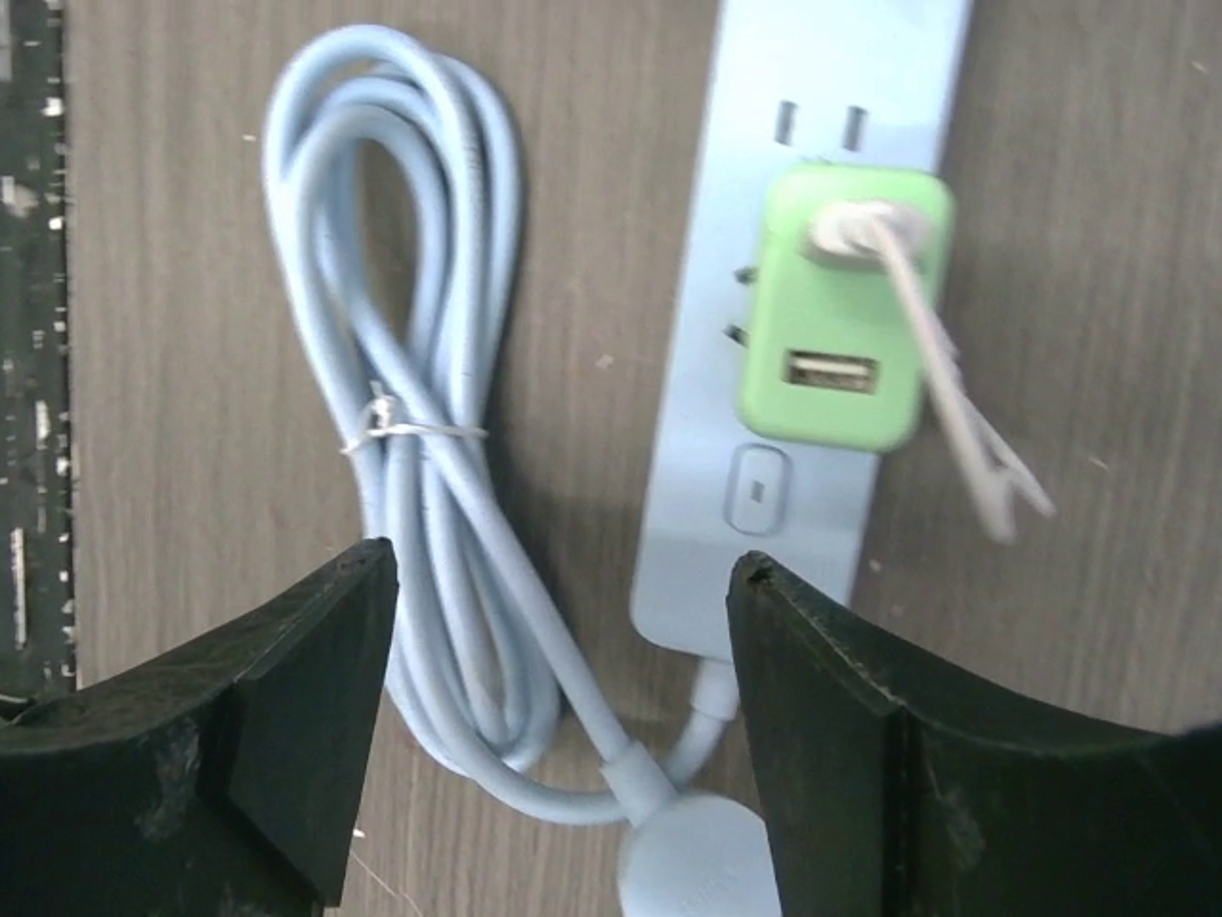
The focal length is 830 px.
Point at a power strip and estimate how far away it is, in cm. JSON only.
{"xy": [835, 71], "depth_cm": 15.2}
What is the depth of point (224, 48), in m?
0.212
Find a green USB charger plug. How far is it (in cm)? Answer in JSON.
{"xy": [835, 383], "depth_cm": 11.9}
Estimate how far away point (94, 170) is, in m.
0.227
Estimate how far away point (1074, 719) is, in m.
0.075
